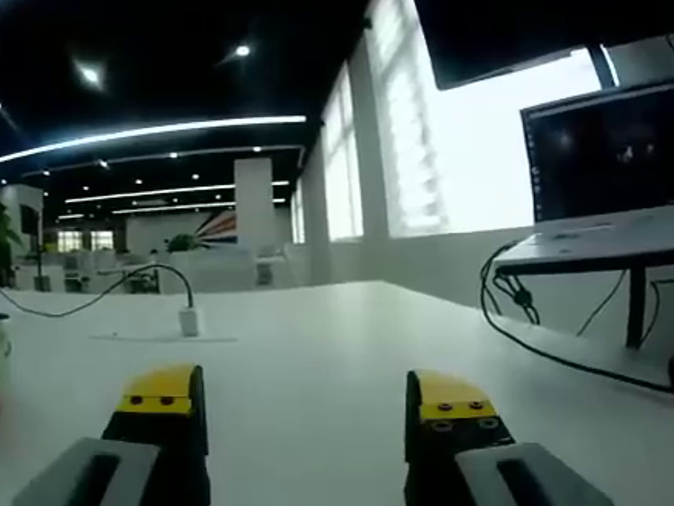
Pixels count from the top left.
the spot at [415, 128] observed depth: 172 cm.
depth reading for the white desk seen at [316, 347]: 46 cm.
the spot at [403, 119] camera range: 187 cm.
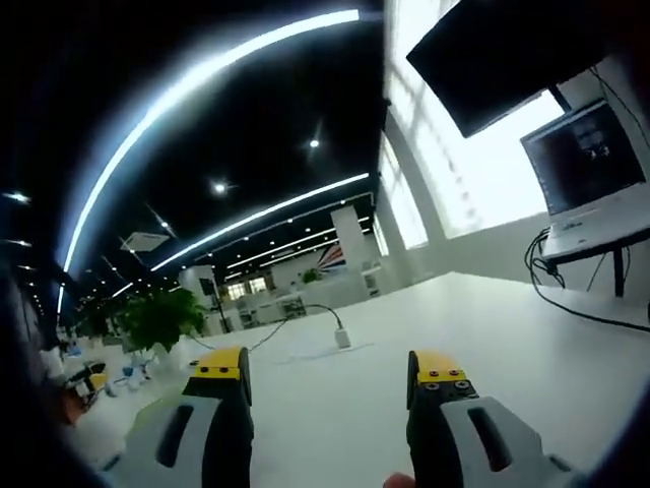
the spot at [406, 175] observed depth: 257 cm.
depth reading for the spot at [215, 116]: 183 cm.
the spot at [307, 100] camera range: 215 cm.
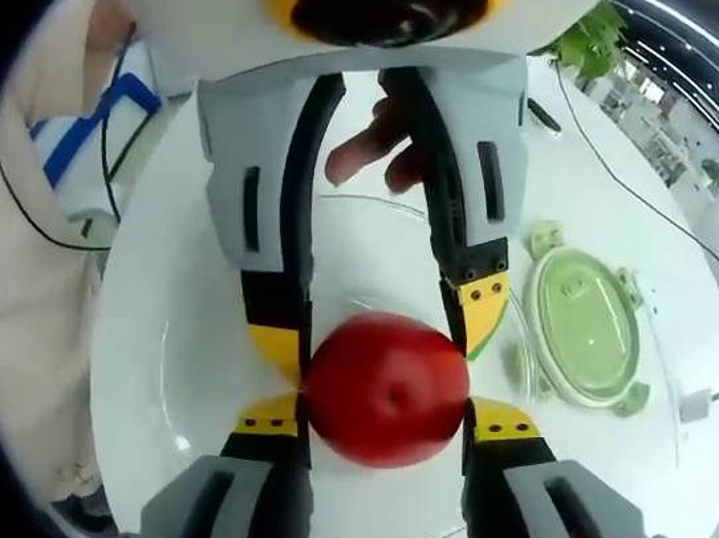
the green lid seen at [581, 330] observed depth: 19 cm.
depth reading for the spot at [516, 350]: 18 cm.
the red tomato seen at [386, 390] camera range: 9 cm.
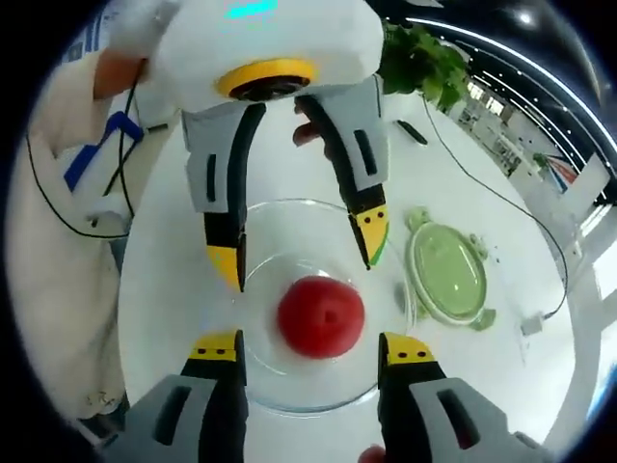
the spot at [469, 260] observed depth: 27 cm.
depth reading for the spot at [228, 185]: 10 cm.
the spot at [203, 383] camera range: 5 cm.
